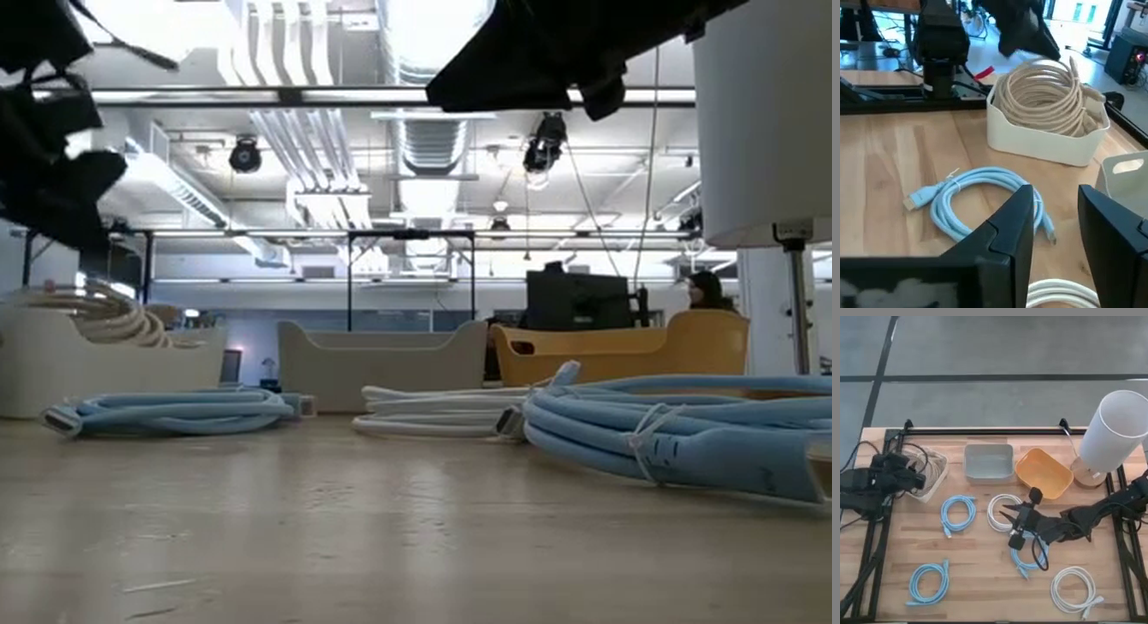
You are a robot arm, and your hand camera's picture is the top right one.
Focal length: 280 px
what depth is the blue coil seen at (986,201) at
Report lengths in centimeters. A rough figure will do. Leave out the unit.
37
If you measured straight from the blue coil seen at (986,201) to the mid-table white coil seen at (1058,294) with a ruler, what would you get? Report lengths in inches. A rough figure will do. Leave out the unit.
6
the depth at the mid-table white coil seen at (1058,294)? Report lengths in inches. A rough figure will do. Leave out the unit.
11
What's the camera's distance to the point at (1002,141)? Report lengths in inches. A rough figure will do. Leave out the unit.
18
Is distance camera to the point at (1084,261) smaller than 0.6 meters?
Yes
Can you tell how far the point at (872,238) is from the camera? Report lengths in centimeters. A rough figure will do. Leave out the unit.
31
